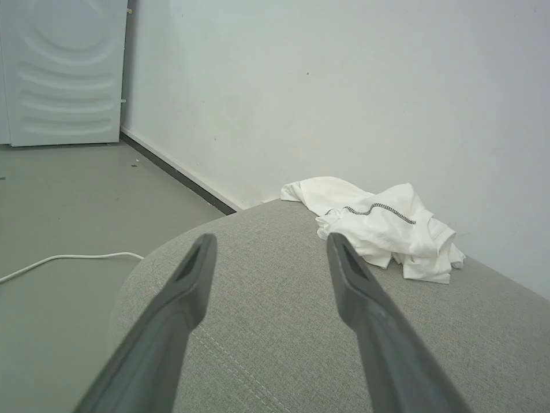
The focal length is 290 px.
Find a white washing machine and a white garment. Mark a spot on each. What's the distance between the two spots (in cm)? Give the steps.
White washing machine: pixel (38, 80), depth ≈ 103.6 cm
White garment: pixel (397, 233), depth ≈ 37.4 cm
Difference in the image plane ≈ 118.3 cm
Depth difference = 103.6 - 37.4 = 66.2 cm
Distance = sqrt(difference in the image plane^2 + depth difference^2) = sqrt(118.3^2 + 66.2^2) = 135.6 cm
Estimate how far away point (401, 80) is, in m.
0.679
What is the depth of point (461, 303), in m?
0.355
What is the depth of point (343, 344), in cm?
27.4
